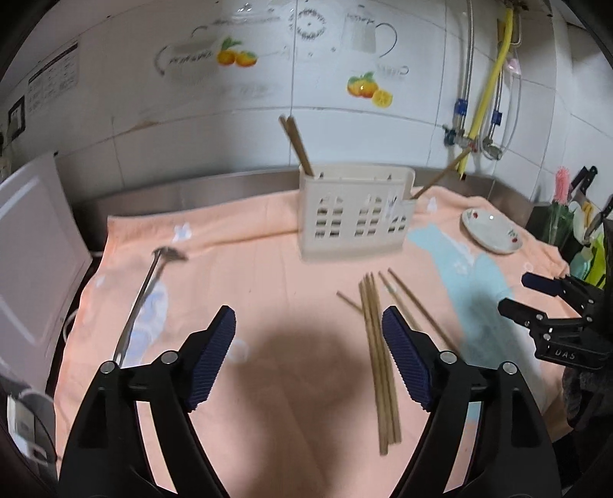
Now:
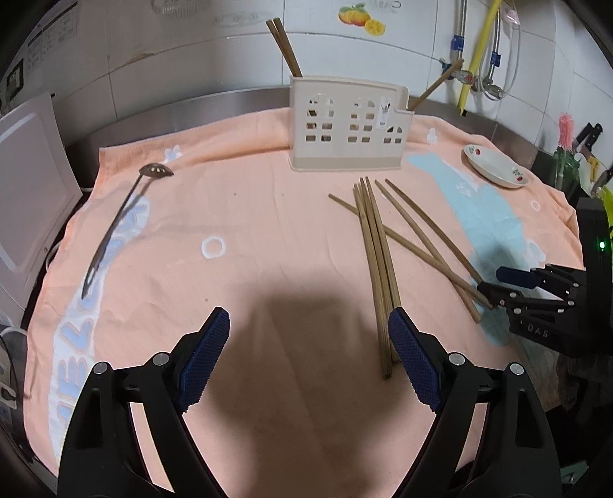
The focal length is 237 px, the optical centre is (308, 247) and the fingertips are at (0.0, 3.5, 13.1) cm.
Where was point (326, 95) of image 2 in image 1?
[336, 195]
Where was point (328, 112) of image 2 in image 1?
[338, 210]
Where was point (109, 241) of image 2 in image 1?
[132, 329]
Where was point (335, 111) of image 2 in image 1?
[344, 208]
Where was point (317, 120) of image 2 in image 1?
[327, 217]
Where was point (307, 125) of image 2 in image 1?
[317, 222]
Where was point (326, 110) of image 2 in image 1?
[336, 208]
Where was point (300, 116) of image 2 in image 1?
[311, 215]
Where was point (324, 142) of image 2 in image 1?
[333, 237]
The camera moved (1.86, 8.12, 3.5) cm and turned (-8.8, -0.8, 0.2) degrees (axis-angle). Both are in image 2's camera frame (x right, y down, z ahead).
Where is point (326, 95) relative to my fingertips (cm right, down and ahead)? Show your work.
In image 1: (336, 195)
Lens distortion: too large to triangulate
Depth ~ 26.3 cm
Right of the camera ~ 2.3 cm
Down from the camera ~ -19.9 cm
From the fingertips = (right, down, depth) - fingertips = (2.3, -19.9, 26.3) - (0.0, 3.5, 13.1) = (2.3, -23.4, 13.2) cm
Between the fingers? no
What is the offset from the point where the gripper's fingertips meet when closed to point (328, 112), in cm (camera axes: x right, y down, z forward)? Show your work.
In image 1: (338, 210)
Lens distortion: too large to triangulate
Depth ~ 28.2 cm
Right of the camera ~ 2.7 cm
Down from the camera ~ -18.3 cm
From the fingertips = (right, down, depth) - fingertips = (2.7, -18.3, 28.2) - (0.0, 3.5, 13.1) = (2.7, -21.8, 15.1) cm
Between the fingers? no
